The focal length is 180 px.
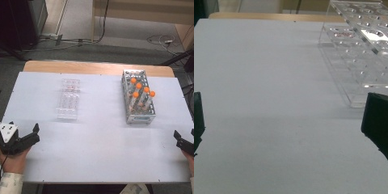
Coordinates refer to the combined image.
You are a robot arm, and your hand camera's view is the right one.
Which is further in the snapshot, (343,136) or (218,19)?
(218,19)

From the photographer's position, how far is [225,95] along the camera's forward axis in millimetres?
197

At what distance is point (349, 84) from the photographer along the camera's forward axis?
0.25 metres

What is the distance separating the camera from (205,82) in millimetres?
208

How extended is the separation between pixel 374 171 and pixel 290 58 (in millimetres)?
182

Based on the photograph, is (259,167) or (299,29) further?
(299,29)

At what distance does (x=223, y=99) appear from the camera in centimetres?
19.2

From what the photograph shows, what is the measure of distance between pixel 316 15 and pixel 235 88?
0.37 meters

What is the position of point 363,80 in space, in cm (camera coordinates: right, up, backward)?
(7.3, 1.7, -19.4)

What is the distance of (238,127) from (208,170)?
0.05 m

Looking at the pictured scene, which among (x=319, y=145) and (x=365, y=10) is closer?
(x=319, y=145)

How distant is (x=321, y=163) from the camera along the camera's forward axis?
0.517ft

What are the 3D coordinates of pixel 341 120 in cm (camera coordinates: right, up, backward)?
(5.3, -2.6, -19.8)

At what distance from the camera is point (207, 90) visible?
199mm

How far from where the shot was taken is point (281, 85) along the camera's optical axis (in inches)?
8.92

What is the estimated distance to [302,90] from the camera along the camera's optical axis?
0.740 ft

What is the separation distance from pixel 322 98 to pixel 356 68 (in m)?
0.05
